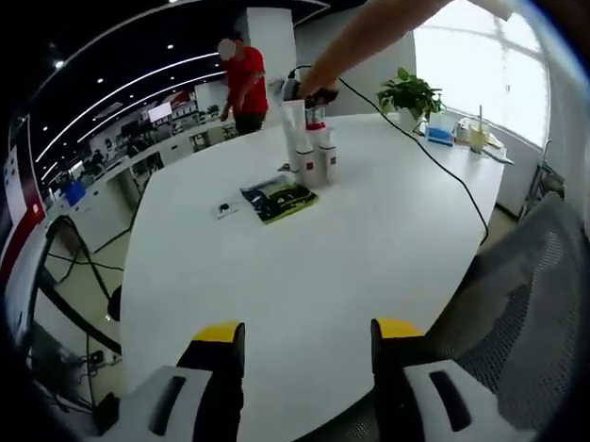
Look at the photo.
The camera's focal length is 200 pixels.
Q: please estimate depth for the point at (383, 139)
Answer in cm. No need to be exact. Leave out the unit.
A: 70
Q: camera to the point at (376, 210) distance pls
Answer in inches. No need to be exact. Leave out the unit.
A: 13
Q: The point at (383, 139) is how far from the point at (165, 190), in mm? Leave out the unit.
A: 825
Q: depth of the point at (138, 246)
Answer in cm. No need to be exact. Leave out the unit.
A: 32
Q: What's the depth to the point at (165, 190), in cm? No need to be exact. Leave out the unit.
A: 55
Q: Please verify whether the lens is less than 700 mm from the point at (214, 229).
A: Yes.
